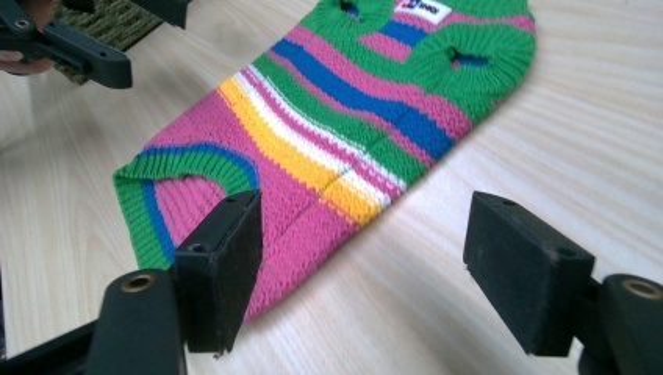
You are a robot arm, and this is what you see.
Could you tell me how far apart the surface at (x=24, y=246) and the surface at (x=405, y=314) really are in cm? 28 cm
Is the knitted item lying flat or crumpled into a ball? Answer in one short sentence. It is lying flat.
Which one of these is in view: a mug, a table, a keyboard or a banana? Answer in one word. Table
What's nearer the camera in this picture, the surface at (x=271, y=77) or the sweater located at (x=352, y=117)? The sweater located at (x=352, y=117)
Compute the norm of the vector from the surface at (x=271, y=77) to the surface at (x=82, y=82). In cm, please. 25 cm
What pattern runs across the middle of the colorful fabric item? Multicolored stripes
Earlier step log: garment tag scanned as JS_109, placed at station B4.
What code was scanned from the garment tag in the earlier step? JS_109
